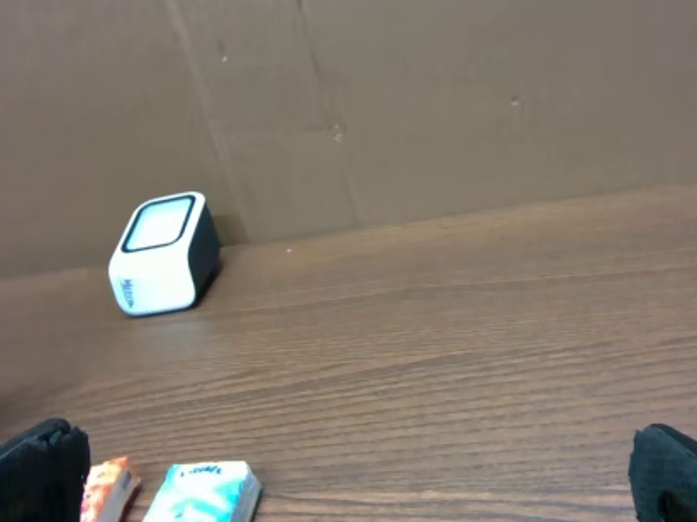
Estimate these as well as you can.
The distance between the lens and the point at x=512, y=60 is 20.8 inches.
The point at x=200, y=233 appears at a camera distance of 23.5 inches.
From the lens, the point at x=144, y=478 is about 14.6 inches away.
